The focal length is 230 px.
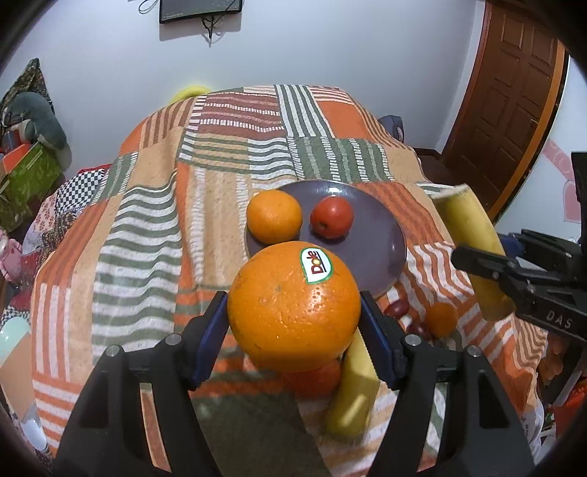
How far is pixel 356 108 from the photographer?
54.6cm

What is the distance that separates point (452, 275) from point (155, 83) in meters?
1.379

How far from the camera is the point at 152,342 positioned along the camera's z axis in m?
0.156

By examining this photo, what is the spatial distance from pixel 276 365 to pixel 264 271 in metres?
0.042

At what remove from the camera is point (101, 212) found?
0.252 metres

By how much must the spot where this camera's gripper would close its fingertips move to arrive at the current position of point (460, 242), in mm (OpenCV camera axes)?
(120, -31, 1)

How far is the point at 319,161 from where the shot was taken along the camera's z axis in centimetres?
39.9

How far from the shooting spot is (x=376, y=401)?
0.148 m

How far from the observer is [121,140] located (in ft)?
3.070

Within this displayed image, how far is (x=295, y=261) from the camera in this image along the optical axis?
0.318 feet

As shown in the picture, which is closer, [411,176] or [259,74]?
[411,176]

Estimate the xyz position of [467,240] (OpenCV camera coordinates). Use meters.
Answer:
(0.122, 0.002, 0.125)

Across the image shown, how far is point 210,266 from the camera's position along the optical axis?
0.226 m

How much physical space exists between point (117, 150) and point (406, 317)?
4.973ft

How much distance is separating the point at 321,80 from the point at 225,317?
4.624 feet

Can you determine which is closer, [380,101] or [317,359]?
[317,359]

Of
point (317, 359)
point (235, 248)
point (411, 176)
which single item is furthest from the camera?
point (411, 176)

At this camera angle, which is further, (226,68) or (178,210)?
(226,68)

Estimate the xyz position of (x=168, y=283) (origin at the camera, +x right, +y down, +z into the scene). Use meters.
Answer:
(-0.137, 0.050, 0.215)

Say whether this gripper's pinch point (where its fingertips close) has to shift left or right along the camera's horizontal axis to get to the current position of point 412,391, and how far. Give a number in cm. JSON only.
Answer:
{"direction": "right", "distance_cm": 3.5}

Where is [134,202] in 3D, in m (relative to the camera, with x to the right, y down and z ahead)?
(-0.230, -0.049, 0.263)

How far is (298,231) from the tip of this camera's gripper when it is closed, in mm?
150

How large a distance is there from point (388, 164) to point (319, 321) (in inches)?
18.02

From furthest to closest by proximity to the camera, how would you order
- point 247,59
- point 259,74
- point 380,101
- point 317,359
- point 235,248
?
1. point 380,101
2. point 259,74
3. point 247,59
4. point 235,248
5. point 317,359

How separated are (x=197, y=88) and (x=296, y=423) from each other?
4.291 ft

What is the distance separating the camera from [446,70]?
1.150 meters

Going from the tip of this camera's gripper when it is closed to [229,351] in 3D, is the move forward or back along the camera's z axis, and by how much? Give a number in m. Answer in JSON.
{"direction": "forward", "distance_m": 0.045}
